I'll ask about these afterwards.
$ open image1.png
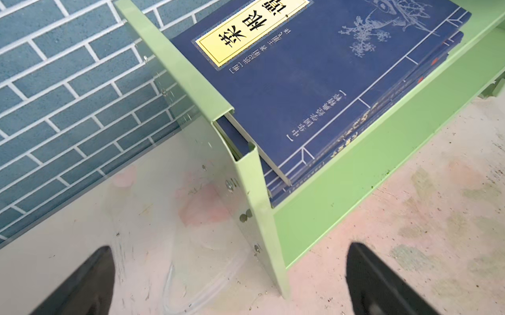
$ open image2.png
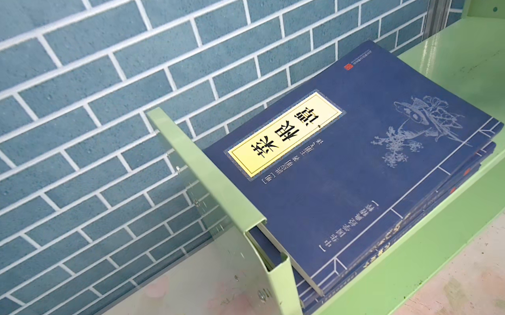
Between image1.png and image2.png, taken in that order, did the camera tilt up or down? up
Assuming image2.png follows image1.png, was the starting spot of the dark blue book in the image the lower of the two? no
